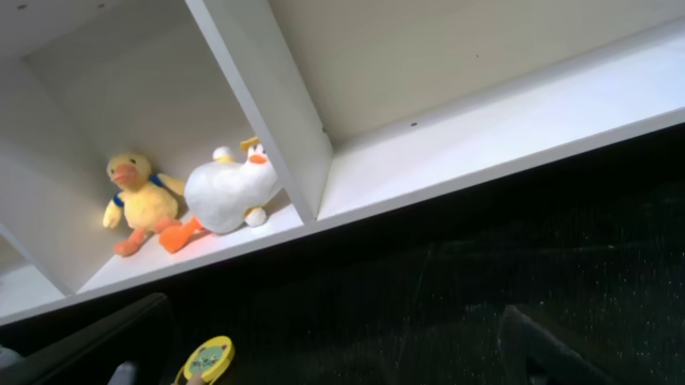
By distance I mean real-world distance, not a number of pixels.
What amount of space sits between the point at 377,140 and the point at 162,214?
0.976 ft

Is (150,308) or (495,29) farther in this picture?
(495,29)

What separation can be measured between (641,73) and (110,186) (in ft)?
2.084

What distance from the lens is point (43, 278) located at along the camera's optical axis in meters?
0.511

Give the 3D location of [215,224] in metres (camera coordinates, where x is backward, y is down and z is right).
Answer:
(-0.376, 0.030, -0.134)

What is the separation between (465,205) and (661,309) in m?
0.200

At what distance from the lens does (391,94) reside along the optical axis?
0.462 metres

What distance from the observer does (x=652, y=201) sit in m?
0.310

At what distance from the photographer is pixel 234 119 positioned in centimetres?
45.5

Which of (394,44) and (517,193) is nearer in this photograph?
(517,193)

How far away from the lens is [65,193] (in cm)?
43.4

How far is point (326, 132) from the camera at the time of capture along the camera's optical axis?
0.487 meters

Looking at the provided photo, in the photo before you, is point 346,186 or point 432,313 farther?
point 346,186

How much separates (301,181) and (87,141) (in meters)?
0.349

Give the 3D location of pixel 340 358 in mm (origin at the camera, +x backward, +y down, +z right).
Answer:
(-300, 140, 0)

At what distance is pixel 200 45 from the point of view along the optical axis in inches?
16.32

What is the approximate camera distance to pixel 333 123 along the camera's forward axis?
0.485 m

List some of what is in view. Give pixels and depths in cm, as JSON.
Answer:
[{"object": "white duck plush", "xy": [228, 193], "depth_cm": 35.3}, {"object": "yellow duck plush", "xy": [132, 200], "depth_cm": 45.5}, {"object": "stick", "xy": [206, 359], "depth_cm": 33.9}]
